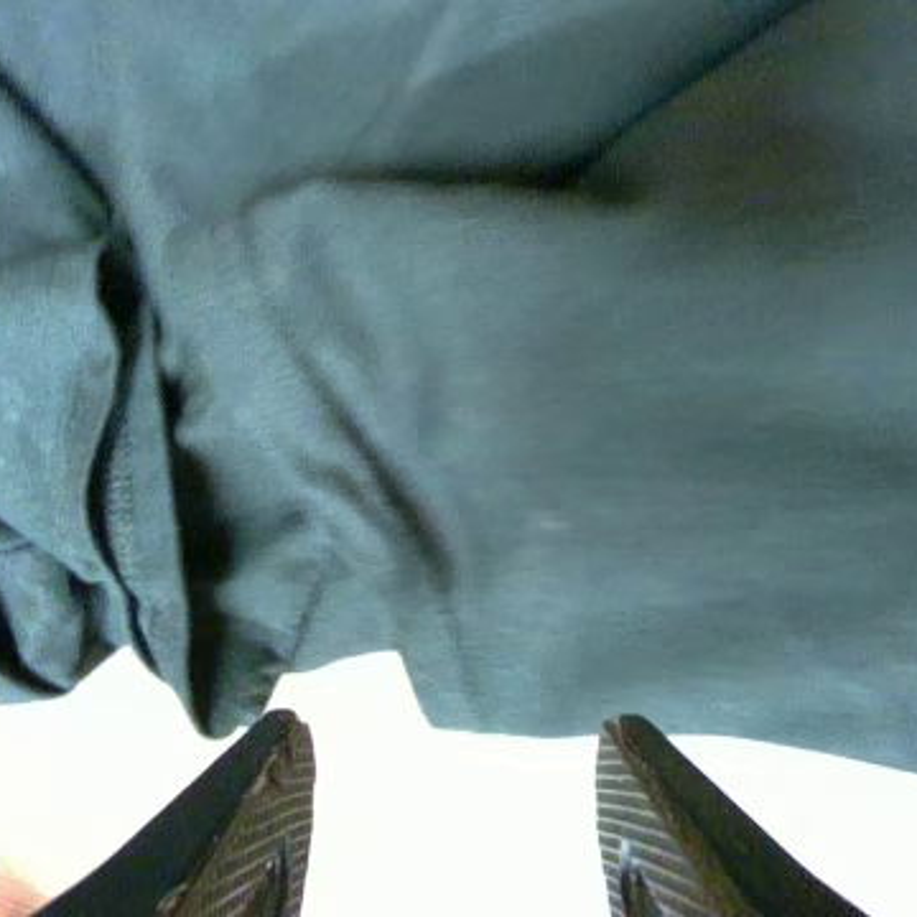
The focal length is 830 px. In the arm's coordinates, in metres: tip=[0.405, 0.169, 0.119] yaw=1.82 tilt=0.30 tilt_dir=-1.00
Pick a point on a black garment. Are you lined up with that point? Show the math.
Black garment: at (337, 373)
Spot straight below the gripper: (600, 355)
Offset right in the image ~ -0.052 m
Offset up in the image ~ 0.003 m
Image right, in the arm's axes = (cos(yaw), sin(yaw)) = (cos(1.82), sin(1.82)) = (-0.247, 0.969)
Image up, in the arm's axes = (-sin(yaw), cos(yaw)) = (-0.969, -0.247)
Move = offset right * image right + offset up * image up = -0.052 * (-0.247, 0.969) + 0.003 * (-0.969, -0.247) = (0.010, -0.051) m
Goal = tip + move = (0.405, 0.169) + (0.010, -0.051) = (0.415, 0.118) m
Distance to move = sqrt(0.010**2 + (-0.051)**2) = 0.052 m
Lined up (within 0.02 m)? 0.052 >= 0.02, so no
